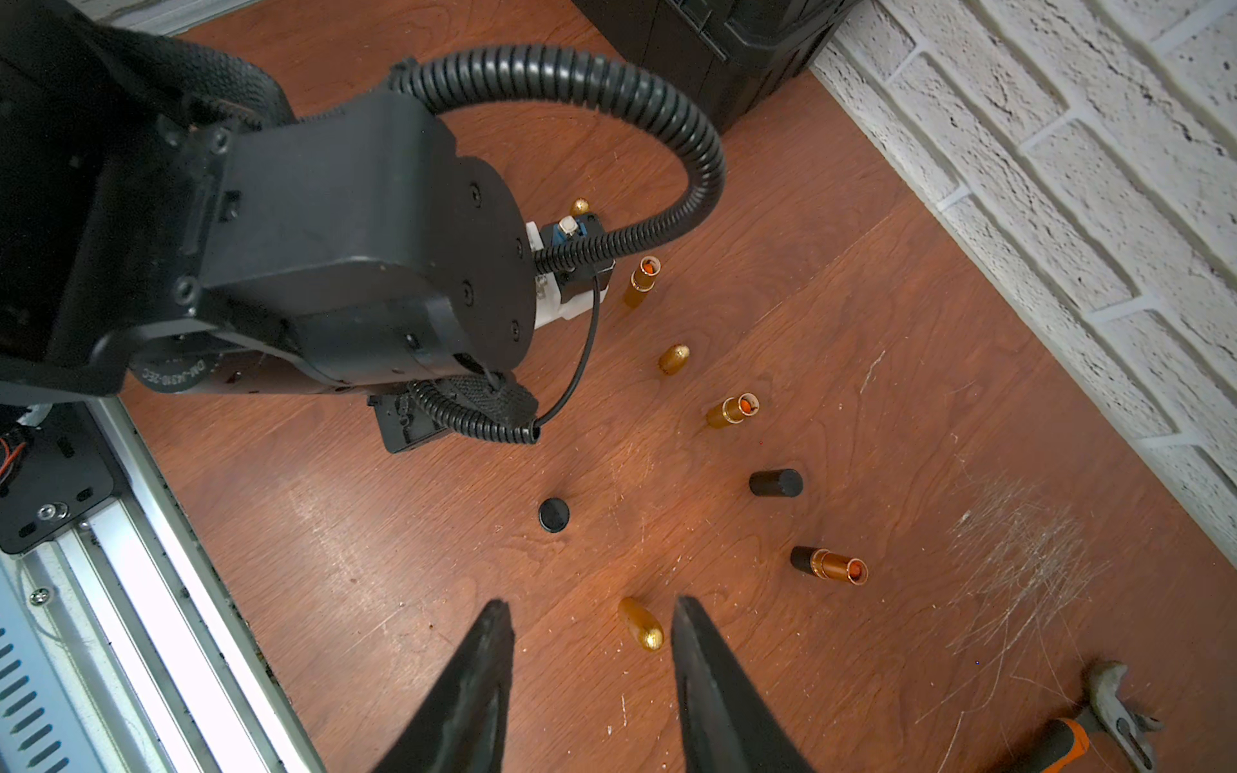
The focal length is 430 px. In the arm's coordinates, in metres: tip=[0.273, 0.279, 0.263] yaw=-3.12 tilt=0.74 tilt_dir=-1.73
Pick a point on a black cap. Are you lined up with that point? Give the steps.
Black cap: at (770, 481)
Spot straight below the gripper: (547, 538)
Gap right in the image ≈ 0.171 m
Gap up in the image ≈ 0.043 m
Image right, in the arm's axes = (cos(yaw), sin(yaw)) = (cos(-3.12), sin(-3.12)) = (-1.000, -0.022)
Image up, in the arm's axes = (-sin(yaw), cos(yaw)) = (0.022, -1.000)
Move = gap right * image right + gap up * image up = 0.171 * (-1.000, -0.022) + 0.043 * (0.022, -1.000) = (-0.170, -0.047) m
Goal = tip + move = (0.273, 0.279) + (-0.170, -0.047) = (0.103, 0.232) m
Distance to move = sqrt((-0.170)^2 + (-0.047)^2) = 0.176 m
Lined up (within 0.02 m)? 0.176 >= 0.02, so no
